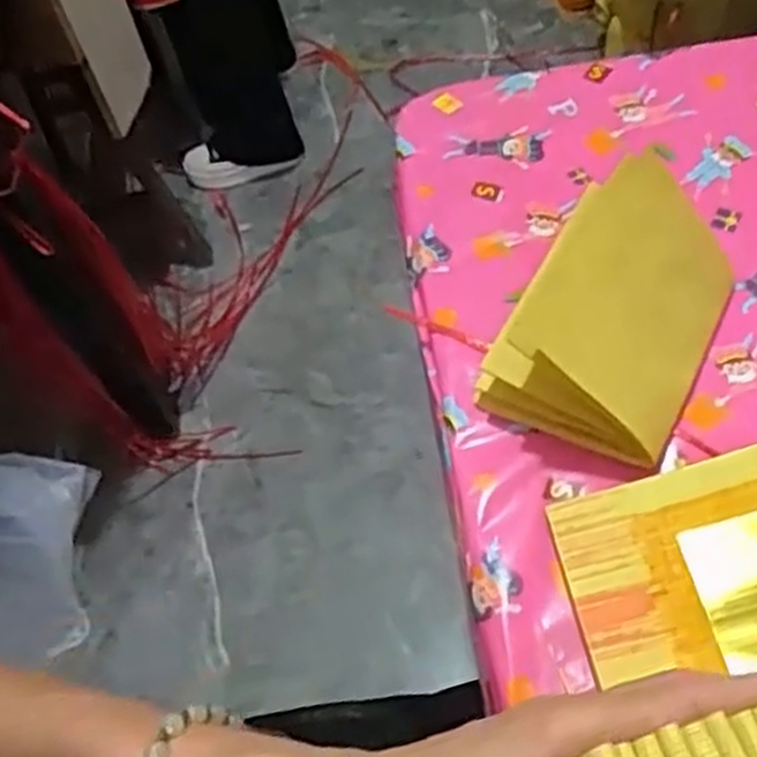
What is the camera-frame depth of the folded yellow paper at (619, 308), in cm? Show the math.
Edge pixels: (661, 157), (537, 430)
Real span across the line of sight ≈ 18.1 cm
Span in the image = √((661 - 537)² + (430 - 157)²) = 300 px
Focal length ≈ 880 px
Depth = focal length · real span / span in the image = 880 · 18.1 / 300 = 53.1 cm
